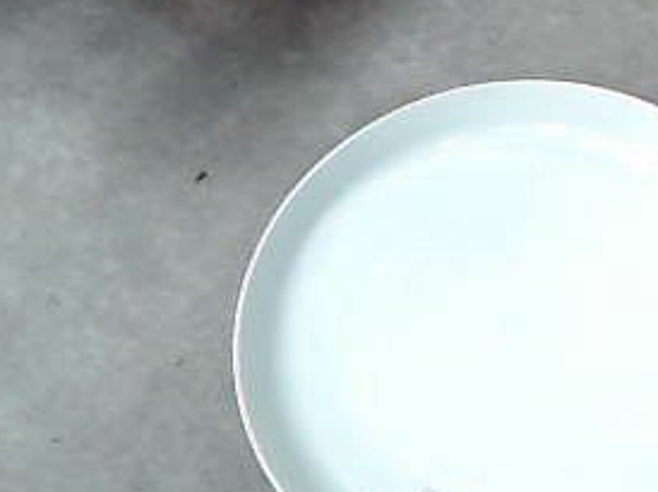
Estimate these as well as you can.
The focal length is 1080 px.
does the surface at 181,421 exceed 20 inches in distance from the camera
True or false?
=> false
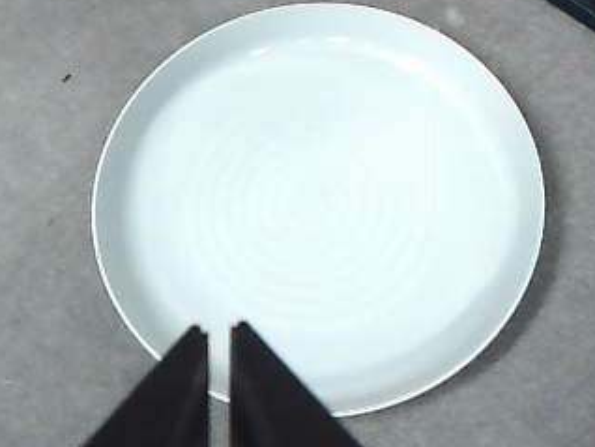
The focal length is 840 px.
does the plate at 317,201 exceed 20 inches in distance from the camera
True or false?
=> false
